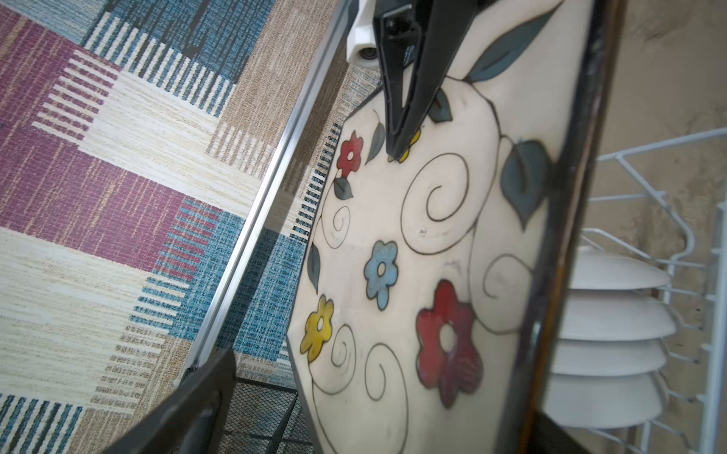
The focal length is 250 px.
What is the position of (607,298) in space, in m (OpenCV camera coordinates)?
(0.172, 0.049, 0.168)

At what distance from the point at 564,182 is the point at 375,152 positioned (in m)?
0.136

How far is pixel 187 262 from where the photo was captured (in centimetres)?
44.2

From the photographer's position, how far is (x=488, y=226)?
3.34 inches

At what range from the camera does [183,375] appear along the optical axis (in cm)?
38.9

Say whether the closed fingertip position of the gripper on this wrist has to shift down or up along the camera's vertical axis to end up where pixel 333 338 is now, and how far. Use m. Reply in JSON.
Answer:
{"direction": "down", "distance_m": 0.025}

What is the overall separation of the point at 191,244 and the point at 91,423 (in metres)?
0.287

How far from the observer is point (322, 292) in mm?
213

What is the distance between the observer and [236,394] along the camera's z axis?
444mm

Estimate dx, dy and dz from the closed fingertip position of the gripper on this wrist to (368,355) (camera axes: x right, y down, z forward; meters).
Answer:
(0.011, 0.016, 0.039)

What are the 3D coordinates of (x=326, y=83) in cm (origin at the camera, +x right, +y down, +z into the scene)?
(-4.6, -26.9, 53.7)

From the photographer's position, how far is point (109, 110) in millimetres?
411

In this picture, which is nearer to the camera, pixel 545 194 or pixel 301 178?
pixel 545 194

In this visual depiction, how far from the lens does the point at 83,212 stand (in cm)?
39.5

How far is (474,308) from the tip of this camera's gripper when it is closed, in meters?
0.049

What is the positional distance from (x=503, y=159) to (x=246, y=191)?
1.522 ft

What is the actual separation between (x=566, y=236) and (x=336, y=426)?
13.5 centimetres

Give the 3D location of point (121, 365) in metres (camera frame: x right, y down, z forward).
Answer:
(-0.363, 0.219, 0.405)

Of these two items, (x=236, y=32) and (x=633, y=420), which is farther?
(x=236, y=32)

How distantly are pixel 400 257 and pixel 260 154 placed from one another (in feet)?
1.411

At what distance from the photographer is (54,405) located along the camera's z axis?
1.238 ft

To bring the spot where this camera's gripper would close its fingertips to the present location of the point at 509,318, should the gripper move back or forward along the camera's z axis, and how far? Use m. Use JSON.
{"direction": "back", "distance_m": 0.025}

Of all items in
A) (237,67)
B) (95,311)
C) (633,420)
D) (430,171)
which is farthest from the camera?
(237,67)

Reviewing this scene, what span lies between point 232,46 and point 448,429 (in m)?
0.597

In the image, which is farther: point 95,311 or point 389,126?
point 95,311

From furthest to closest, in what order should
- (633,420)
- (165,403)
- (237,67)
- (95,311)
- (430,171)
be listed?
(237,67)
(95,311)
(633,420)
(430,171)
(165,403)

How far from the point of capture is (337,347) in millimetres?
165
